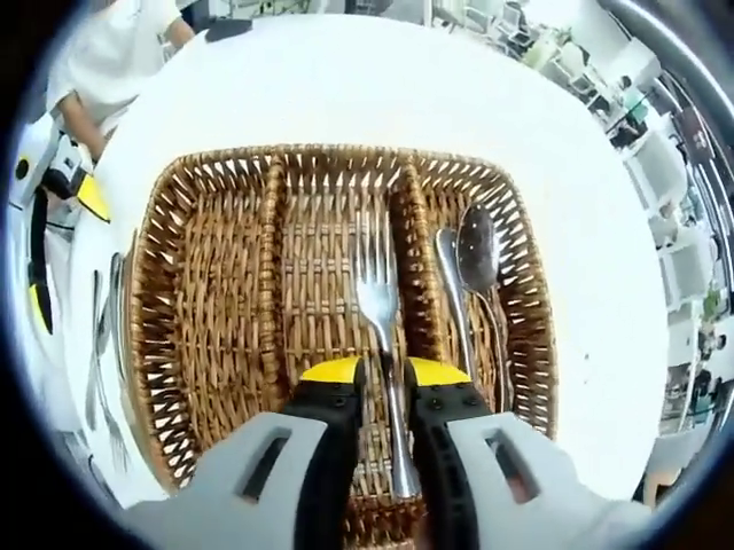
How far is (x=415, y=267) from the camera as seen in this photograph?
136 mm

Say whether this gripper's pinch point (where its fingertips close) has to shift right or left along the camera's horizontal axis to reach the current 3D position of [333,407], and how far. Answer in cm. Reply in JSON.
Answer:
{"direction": "left", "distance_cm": 2.7}

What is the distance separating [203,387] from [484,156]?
0.312 metres

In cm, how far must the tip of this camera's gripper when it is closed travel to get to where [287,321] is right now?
7.0

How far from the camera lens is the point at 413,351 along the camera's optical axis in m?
0.138

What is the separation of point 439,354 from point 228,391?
0.129m

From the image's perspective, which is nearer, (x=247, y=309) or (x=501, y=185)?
(x=247, y=309)

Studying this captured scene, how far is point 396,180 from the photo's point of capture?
0.163m

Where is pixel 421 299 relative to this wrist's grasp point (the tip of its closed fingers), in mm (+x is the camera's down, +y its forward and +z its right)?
(-33, 3, 11)

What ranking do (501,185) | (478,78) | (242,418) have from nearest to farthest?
(242,418) → (501,185) → (478,78)

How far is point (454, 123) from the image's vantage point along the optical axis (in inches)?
8.88

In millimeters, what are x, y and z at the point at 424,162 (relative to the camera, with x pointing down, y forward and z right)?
(-63, 149, 29)

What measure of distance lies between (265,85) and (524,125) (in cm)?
34.5

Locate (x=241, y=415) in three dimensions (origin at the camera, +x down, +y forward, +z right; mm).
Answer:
(99, 110, -87)

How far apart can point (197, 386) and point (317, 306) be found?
10.3 centimetres

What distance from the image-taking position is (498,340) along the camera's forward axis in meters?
0.159

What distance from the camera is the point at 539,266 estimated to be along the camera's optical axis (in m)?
0.138

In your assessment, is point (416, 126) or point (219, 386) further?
point (416, 126)

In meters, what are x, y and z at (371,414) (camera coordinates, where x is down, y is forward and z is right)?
(0.097, 0.129, -0.006)

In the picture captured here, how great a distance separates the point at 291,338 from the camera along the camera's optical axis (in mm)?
134

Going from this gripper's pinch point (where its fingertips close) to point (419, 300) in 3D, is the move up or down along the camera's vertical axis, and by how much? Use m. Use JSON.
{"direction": "up", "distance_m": 0.032}

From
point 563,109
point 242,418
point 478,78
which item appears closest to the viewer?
point 242,418

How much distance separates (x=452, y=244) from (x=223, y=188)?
17.1 cm

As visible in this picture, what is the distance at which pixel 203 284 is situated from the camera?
0.128 m

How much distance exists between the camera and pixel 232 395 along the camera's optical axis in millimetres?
113

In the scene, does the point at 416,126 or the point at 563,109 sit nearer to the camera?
the point at 416,126

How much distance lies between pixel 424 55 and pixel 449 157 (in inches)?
11.01
